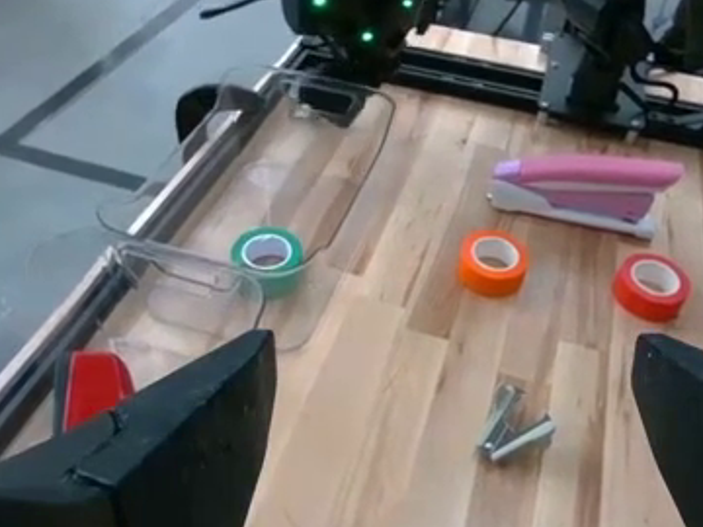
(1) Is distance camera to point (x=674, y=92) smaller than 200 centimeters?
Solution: Yes
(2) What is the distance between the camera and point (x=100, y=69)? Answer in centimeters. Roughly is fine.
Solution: 253 centimeters
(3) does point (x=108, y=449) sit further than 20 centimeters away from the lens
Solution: No
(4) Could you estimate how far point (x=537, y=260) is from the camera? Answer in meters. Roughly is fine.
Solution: 0.59 meters
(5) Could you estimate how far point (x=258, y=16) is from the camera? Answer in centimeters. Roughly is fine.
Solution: 288 centimeters
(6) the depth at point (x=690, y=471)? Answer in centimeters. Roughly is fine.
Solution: 9 centimeters
